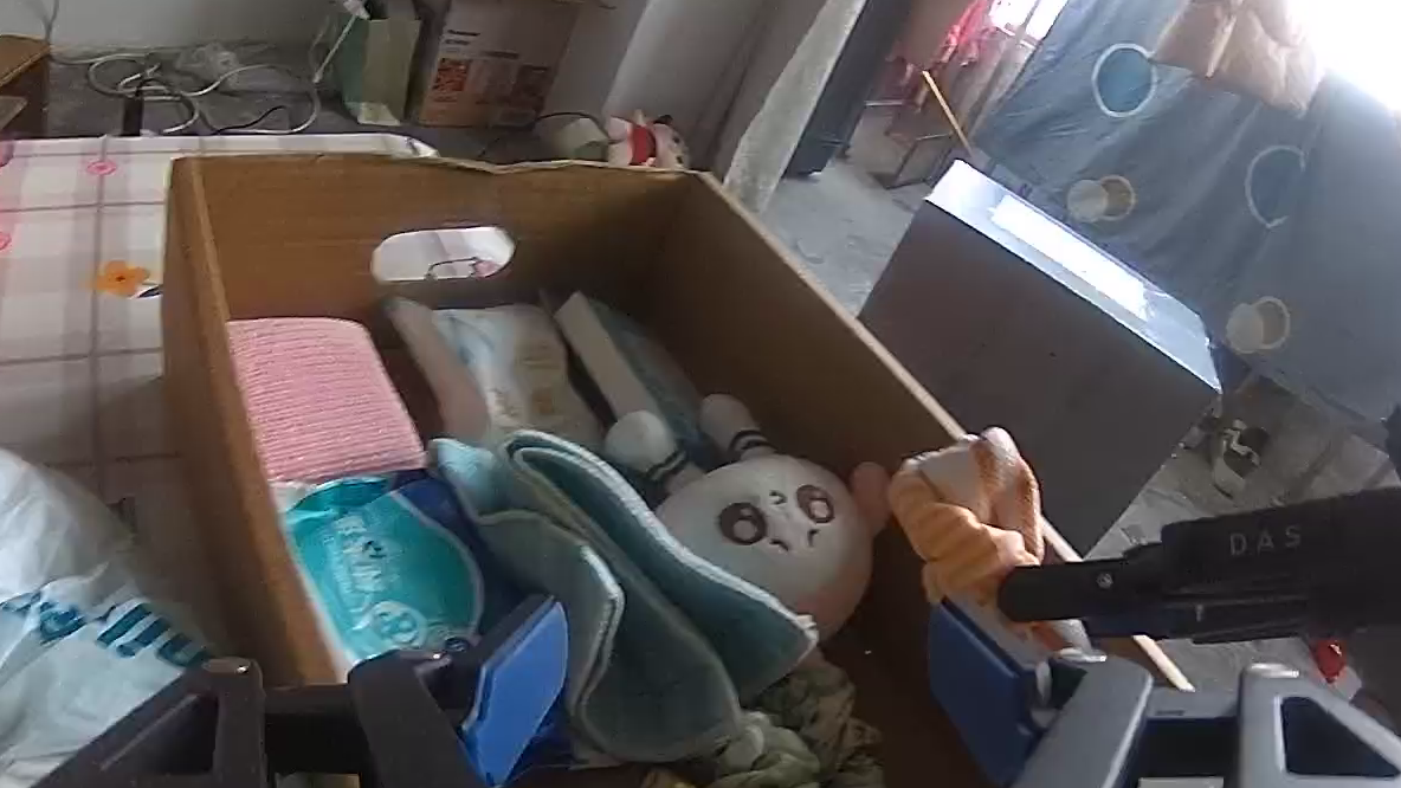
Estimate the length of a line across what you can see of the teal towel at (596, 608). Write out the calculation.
True size ≈ 13.1 cm
Opposite edges: (464, 504), (740, 723)
Size in pixels = sqrt((740 - 464)^2 + (723 - 504)^2) = 352 px
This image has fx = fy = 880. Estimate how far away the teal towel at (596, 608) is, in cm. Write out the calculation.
Depth = focal length * true size / size in pixels = 880 * 13.1 / 352 = 32.8 cm
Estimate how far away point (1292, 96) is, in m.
1.71
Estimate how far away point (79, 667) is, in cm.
15.0
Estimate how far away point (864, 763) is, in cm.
33.3
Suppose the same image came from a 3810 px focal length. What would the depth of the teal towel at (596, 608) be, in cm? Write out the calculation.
Depth = focal length * true size / size in pixels = 3810 * 13.1 / 352 = 141.8 cm
